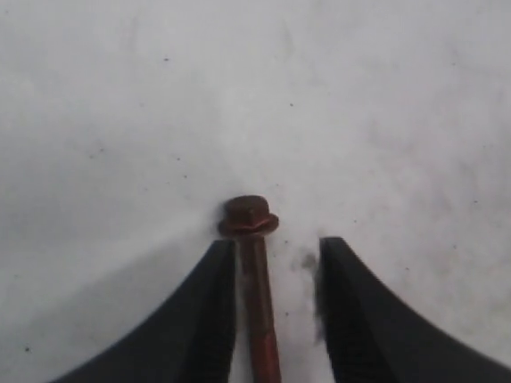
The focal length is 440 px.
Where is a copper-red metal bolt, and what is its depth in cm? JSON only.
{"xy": [250, 220], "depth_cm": 14.3}
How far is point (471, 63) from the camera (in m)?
0.18
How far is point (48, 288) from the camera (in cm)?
13.9
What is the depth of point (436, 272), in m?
0.18
